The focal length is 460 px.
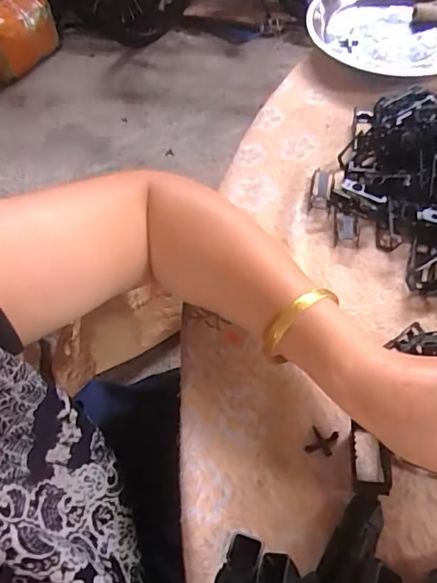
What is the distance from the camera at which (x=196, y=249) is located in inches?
12.10

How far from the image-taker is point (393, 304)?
0.337 m

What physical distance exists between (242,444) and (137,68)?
1.644m

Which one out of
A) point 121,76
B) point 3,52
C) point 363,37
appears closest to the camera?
point 363,37

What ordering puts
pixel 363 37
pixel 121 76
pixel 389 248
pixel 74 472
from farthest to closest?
1. pixel 121 76
2. pixel 363 37
3. pixel 389 248
4. pixel 74 472

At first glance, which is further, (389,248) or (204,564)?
(389,248)

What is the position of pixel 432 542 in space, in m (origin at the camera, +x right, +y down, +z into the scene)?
(0.124, 0.144, 0.260)

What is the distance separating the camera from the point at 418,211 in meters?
0.352

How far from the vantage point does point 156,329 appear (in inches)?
43.36

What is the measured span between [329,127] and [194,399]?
11.08 inches

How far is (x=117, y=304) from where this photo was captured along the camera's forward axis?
3.238ft

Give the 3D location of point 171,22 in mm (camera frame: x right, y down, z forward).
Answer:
(-164, -957, 1684)

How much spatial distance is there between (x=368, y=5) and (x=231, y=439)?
0.508 metres

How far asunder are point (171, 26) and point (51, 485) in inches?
69.76

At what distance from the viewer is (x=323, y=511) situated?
0.892ft

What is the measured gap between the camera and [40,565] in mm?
241

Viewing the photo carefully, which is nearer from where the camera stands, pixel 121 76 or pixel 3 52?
pixel 3 52

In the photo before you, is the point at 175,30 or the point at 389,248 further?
the point at 175,30

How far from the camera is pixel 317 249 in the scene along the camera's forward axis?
1.209 feet

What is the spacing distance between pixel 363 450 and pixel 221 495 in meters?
0.094

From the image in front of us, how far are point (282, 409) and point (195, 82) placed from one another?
161.2 cm

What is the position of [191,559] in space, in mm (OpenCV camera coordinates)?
(-15, 157, 271)

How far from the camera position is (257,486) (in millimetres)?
287
